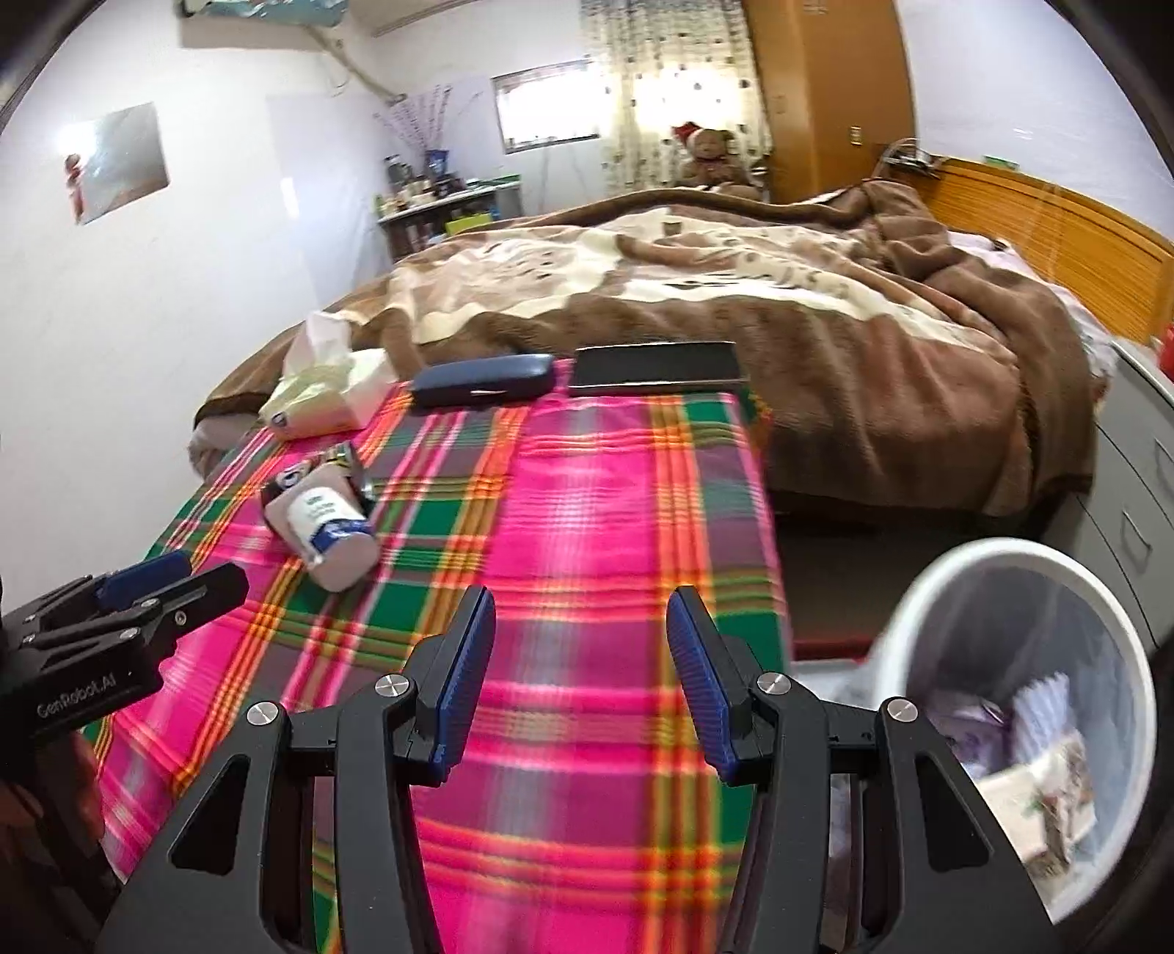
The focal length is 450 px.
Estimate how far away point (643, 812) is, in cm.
14.4
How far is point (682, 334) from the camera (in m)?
0.55
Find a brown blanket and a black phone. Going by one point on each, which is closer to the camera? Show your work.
Brown blanket: at (919, 376), depth ~ 48.0 cm
Black phone: at (662, 365), depth ~ 38.9 cm
Comparison: 38.9 < 48.0
Closer to the camera: black phone
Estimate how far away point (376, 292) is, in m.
0.96
